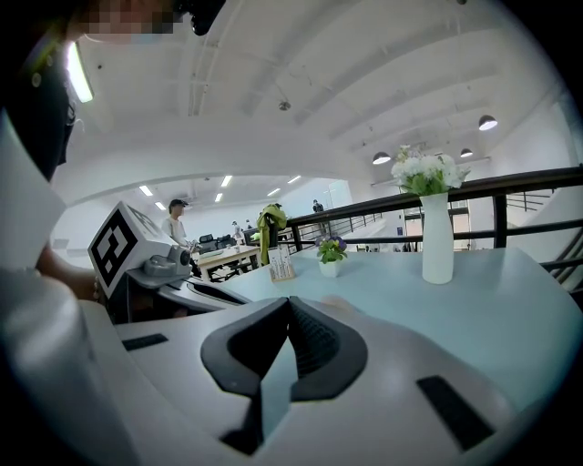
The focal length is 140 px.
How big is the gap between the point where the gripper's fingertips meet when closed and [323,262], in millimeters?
401

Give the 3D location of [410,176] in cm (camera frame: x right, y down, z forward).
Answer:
(27.8, -13.1, 25.0)

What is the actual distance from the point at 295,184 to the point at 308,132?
2.429 meters

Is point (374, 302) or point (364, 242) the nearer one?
point (374, 302)

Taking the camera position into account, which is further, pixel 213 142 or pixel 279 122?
pixel 279 122

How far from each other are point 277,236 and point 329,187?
466.6 cm

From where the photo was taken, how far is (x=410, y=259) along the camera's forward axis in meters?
0.429

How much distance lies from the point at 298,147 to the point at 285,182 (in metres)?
2.402

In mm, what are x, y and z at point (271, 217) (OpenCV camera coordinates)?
(-181, -129, 1256)

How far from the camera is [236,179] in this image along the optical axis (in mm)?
4741

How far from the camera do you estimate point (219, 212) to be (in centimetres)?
496.2

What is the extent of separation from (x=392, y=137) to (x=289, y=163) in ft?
10.704

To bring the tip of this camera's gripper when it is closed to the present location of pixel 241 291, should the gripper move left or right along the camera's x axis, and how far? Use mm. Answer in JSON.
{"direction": "left", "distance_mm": 197}

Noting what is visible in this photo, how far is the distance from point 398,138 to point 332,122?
207.0 cm

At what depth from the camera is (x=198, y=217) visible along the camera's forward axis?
14.976ft

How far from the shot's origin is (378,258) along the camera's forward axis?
53.5cm

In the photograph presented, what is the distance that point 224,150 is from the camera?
2212mm

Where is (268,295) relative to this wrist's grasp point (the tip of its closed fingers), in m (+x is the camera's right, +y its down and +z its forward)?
(-0.075, 0.171, 0.349)

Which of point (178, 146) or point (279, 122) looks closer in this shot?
point (178, 146)

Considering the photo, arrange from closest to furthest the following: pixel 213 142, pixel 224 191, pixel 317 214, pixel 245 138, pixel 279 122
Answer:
pixel 317 214 < pixel 213 142 < pixel 245 138 < pixel 279 122 < pixel 224 191

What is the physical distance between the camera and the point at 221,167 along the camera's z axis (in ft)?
7.233

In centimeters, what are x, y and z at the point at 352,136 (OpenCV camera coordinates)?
(184.8, -290.3, 351.1)

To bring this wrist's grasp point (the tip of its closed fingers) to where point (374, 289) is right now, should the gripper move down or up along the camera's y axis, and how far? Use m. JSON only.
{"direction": "down", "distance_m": 0.111}

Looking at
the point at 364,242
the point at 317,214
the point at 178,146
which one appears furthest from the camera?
the point at 178,146

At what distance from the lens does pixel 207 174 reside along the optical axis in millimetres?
2091

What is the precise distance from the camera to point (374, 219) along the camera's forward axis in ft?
17.561

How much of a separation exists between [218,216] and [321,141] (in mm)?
4467
